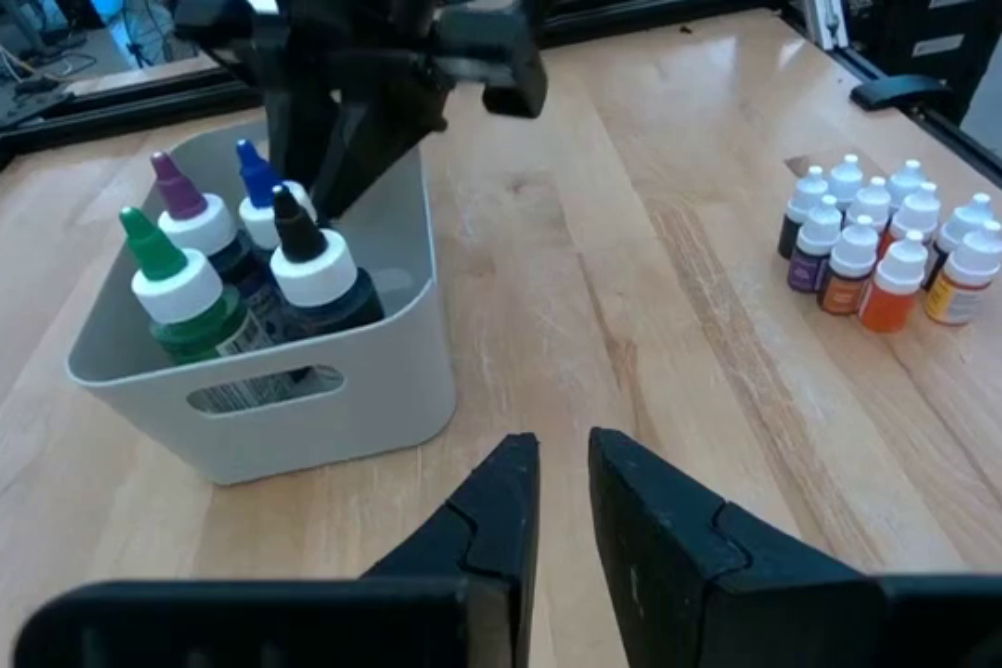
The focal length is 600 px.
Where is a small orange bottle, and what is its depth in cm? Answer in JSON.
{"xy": [891, 290], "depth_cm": 25.4}
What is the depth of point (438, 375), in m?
0.24
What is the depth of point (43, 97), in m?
0.60
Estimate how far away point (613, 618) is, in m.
0.20
